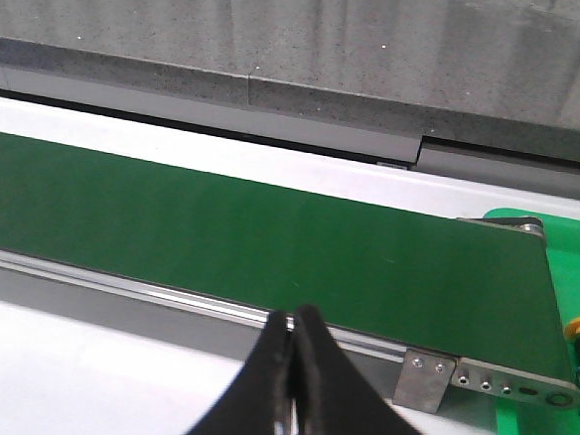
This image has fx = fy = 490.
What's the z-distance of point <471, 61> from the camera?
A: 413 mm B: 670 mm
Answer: B
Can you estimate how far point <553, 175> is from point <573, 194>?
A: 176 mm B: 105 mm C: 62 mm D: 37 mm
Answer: D
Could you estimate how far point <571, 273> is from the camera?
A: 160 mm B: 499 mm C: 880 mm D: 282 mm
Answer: B
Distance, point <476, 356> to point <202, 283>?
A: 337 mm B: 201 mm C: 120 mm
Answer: B
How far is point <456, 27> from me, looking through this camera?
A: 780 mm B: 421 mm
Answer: A
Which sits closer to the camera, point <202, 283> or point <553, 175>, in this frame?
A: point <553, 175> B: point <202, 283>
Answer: B
